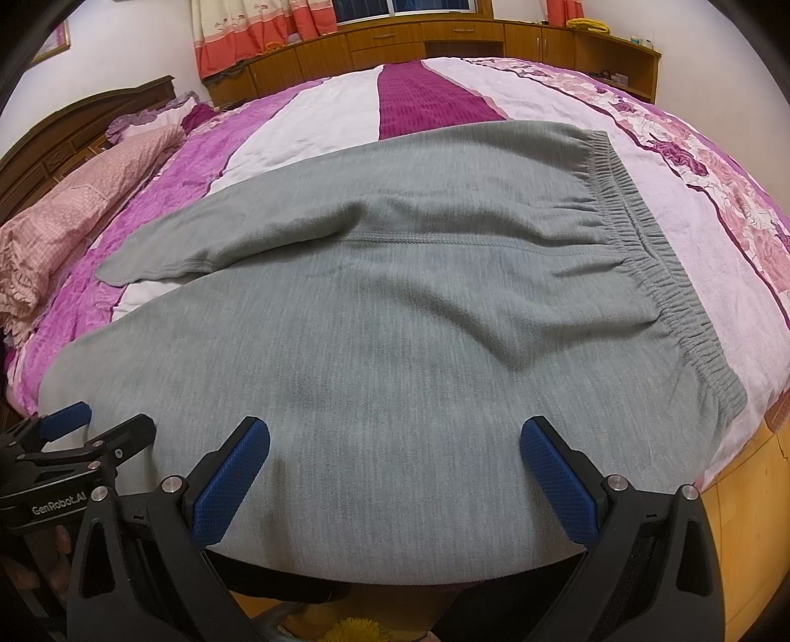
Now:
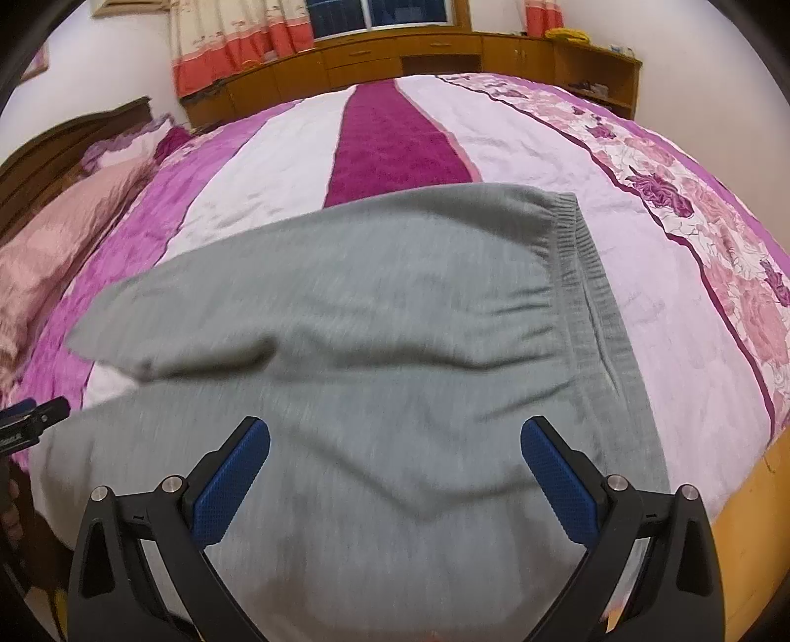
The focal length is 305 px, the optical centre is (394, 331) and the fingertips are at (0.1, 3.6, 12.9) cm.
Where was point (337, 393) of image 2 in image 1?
[424, 252]
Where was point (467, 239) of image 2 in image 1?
[518, 162]
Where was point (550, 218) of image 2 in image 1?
[588, 147]
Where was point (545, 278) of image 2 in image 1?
[588, 193]
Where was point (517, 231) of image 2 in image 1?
[559, 159]
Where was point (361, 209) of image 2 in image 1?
[419, 139]
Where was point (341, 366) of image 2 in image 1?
[427, 229]
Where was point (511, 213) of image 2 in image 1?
[555, 142]
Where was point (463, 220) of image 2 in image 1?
[513, 150]
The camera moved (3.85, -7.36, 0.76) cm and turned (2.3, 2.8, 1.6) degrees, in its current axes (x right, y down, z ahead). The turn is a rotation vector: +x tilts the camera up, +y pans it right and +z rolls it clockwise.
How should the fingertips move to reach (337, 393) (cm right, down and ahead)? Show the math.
Same point in image 1: (424, 252)
Lens distortion: small
Without the rotation = (424, 252) rotated by (-2.3, -2.8, -1.6) degrees = (407, 265)
Parallax in y = 265 - 393 = -128 px
Pixels from centre = 265 - 331 = -66 px
Depth = (focal length · move down - pixels from centre · move ahead) / parallax = (305 · (-7.36) - (-66) · 0.76) / (-128) = (-2244.8 - (-50.16)) / (-128) = -2194.64 / (-128) = 17.1 cm
Right of the camera = (x - centre x) · depth / focal length = (337 - 394) · 17.1 / 305 = -3.2 cm
Down from the camera = (y - centre y) · depth / focal length = (393 - 331) · 17.1 / 305 = 3.5 cm
Offset = (right, down, depth) - fingertips = (-3.2, 3.5, 17.1) - (0.1, 3.6, 12.9) = (-3.3, -0.1, 4.2) cm
If I closed now, would that point be between the fingertips? no
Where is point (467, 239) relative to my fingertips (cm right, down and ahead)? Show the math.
Same point in image 1: (518, 162)
Lens distortion: too large to triangulate
Depth by eye ≈ 23.5 cm
Right of the camera ≈ 5.9 cm
Down from the camera ≈ -7.5 cm
Offset = (right, down, depth) - fingertips = (5.9, -7.5, 23.5) - (0.1, 3.6, 12.9) = (5.8, -11.1, 10.6) cm
If I closed now, would that point be between the fingertips? no
